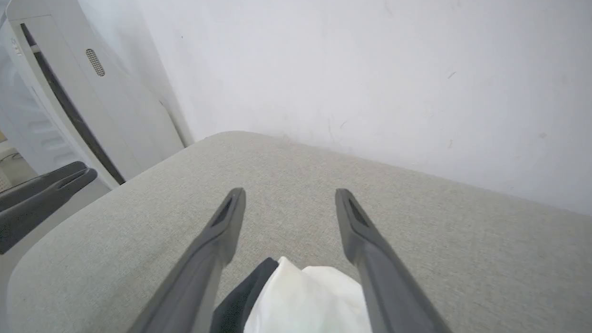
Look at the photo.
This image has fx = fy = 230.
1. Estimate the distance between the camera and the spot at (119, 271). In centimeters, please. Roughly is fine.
27
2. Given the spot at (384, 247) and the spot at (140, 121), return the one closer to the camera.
spot at (384, 247)
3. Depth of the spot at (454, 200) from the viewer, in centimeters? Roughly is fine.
32
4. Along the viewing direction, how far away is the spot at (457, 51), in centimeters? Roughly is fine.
37
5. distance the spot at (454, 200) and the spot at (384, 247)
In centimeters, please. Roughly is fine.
31
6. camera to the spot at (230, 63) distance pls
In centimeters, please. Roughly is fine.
67
